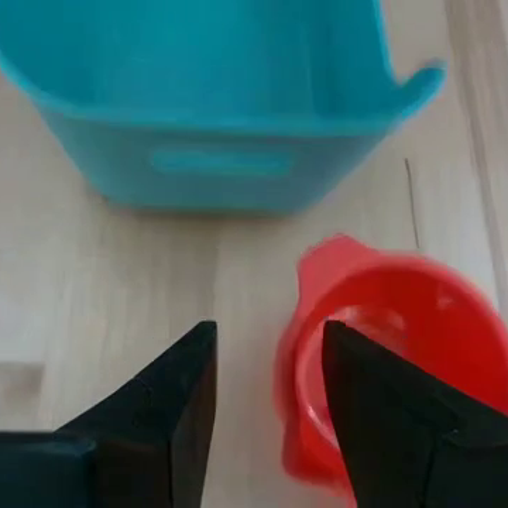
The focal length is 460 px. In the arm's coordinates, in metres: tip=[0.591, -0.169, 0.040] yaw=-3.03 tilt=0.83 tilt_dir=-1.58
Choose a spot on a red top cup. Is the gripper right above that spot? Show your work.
Red top cup: at (392, 294)
Where the gripper would land: (246, 368)
Error right in the image ~ 0.040 m
Error up in the image ~ 0.018 m
Image right, in the arm's axes = (cos(yaw), sin(yaw)) = (cos(-3.03), sin(-3.03)) = (-0.994, -0.111)
Image up, in the arm's axes = (-sin(yaw), cos(yaw)) = (0.111, -0.994)
Move = error right * image right + error up * image up = 0.040 * (-0.994, -0.111) + 0.018 * (0.111, -0.994) = (-0.038, -0.022) m
Goal = tip + move = (0.591, -0.169) + (-0.038, -0.022) = (0.553, -0.191) m
Length of the move = sqrt((-0.038)**2 + (-0.022)**2) = 0.044 m
Lined up (within 0.02 m)? 0.044 >= 0.02, so no
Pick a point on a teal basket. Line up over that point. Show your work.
Teal basket: at (216, 103)
Where the gripper would land: (246, 368)
Error right in the image ~ -0.010 m
Error up in the image ~ 0.096 m
Image right, in the arm's axes = (cos(yaw), sin(yaw)) = (cos(-3.03), sin(-3.03)) = (-0.994, -0.111)
Image up, in the arm's axes = (-sin(yaw), cos(yaw)) = (0.111, -0.994)
Move = error right * image right + error up * image up = -0.010 * (-0.994, -0.111) + 0.096 * (0.111, -0.994) = (0.021, -0.094) m
Goal = tip + move = (0.591, -0.169) + (0.021, -0.094) = (0.612, -0.263) m
Length of the move = sqrt(0.021**2 + (-0.094)**2) = 0.096 m
Already lined up (within 0.02 m)? 0.096 >= 0.02, so no
